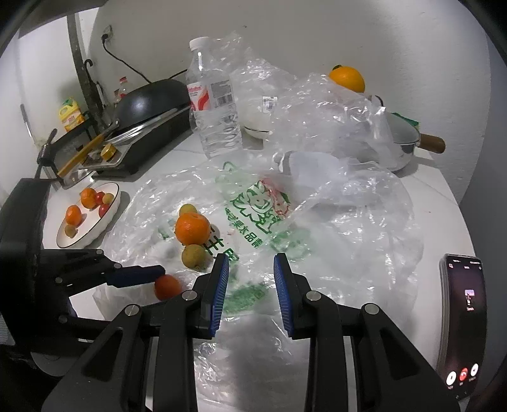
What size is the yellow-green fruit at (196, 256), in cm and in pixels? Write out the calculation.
True span ≈ 2.5 cm
Edge pixels: (181, 256), (206, 256)
Span in pixels = 206 − 181 = 25 px
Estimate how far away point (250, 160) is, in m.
0.227
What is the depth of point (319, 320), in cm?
6.2
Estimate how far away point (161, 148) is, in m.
0.476
